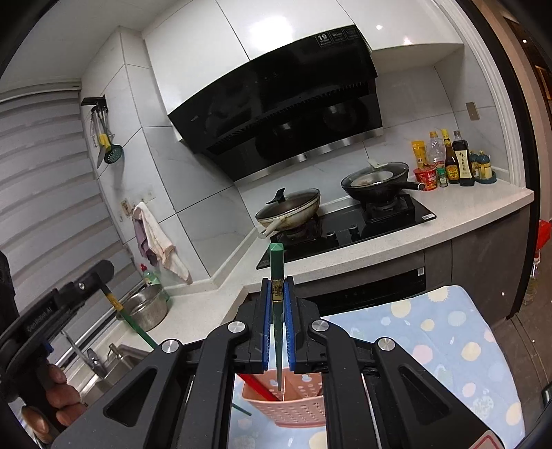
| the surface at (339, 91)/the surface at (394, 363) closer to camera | The surface at (394, 363). |
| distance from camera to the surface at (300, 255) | 844 millimetres. |
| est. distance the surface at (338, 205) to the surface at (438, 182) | 594 millimetres. |
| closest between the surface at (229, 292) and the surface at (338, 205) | The surface at (229, 292). |
